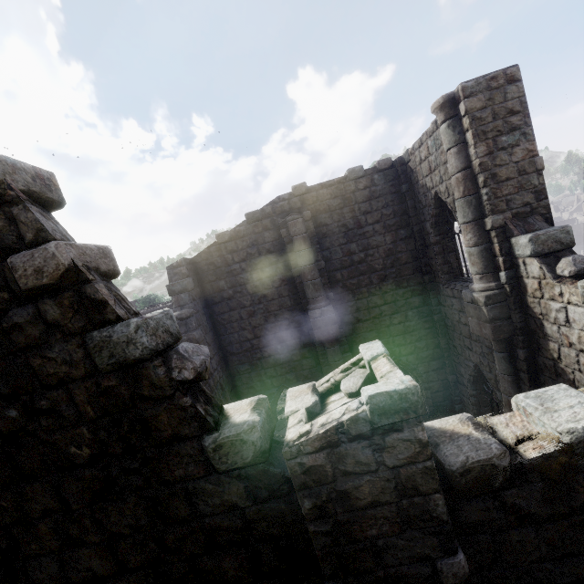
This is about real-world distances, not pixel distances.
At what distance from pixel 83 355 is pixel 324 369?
10.3 metres

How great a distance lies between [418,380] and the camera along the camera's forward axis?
12.6 meters

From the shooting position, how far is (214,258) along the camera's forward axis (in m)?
12.3

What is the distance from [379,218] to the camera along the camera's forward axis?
1177 centimetres

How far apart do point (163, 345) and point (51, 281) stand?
1240 mm

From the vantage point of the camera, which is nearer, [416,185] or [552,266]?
[552,266]

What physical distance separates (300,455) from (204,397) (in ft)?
4.44

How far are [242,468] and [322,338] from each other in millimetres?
8737

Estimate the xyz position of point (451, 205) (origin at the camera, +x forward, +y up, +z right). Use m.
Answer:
(8.77, 2.59, 4.78)

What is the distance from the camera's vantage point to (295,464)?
269 centimetres

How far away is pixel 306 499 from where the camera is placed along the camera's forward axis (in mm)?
2734

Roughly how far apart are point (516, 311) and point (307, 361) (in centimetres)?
783

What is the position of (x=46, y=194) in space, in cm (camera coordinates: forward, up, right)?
(329, 110, -276)

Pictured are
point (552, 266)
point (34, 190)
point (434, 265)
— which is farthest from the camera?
point (434, 265)

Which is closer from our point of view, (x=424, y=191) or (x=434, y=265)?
(x=424, y=191)

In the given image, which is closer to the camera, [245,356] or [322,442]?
[322,442]

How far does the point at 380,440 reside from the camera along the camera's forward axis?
2617 millimetres

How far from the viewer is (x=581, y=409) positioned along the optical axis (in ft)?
10.0

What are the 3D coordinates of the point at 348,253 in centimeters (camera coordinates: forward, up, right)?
(1202, 160, 231)

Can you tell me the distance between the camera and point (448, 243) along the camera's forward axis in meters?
10.3

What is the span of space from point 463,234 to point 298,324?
278 inches

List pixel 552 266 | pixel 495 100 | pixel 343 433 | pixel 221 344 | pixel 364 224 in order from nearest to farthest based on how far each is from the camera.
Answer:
pixel 343 433 < pixel 552 266 < pixel 495 100 < pixel 364 224 < pixel 221 344

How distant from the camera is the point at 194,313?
11.1 meters
